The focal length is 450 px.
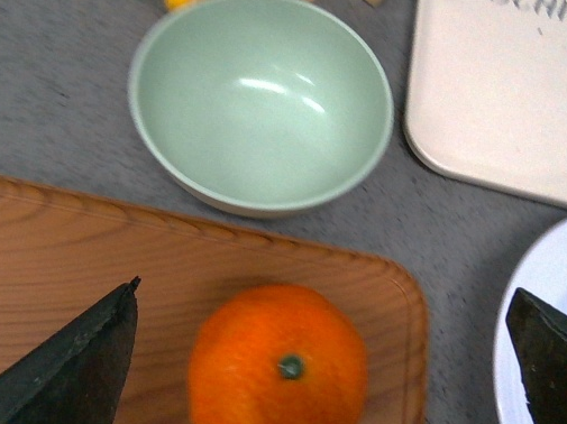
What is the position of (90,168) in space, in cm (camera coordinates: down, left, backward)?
(-2.6, 11.4, -26.4)

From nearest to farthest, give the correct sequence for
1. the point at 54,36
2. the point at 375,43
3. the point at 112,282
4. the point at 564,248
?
the point at 112,282 < the point at 564,248 < the point at 54,36 < the point at 375,43

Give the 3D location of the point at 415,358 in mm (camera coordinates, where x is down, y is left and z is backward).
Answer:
(78, -70, -236)

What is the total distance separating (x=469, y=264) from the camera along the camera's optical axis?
279 mm

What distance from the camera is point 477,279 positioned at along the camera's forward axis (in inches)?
10.82

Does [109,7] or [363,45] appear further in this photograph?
[109,7]

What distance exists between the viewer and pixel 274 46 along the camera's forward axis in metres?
0.279

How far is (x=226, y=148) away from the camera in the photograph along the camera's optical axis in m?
0.274

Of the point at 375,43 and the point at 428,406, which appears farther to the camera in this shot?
the point at 375,43

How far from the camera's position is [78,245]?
23.2 cm

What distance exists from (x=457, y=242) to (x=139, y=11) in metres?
0.271

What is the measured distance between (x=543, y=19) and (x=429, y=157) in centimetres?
20.1

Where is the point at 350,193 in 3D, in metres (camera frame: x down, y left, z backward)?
(-0.012, -0.043, -0.286)

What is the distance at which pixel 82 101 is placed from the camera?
28.2 centimetres

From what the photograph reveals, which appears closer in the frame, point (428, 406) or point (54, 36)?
point (428, 406)

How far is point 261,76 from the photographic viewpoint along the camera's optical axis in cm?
28.8

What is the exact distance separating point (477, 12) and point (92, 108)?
0.311m

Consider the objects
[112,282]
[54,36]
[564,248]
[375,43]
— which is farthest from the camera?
[375,43]

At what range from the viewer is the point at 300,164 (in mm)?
276

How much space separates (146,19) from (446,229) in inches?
9.92

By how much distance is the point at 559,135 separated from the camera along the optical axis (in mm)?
332

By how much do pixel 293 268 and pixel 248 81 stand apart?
12.5 centimetres

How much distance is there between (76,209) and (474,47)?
314 mm
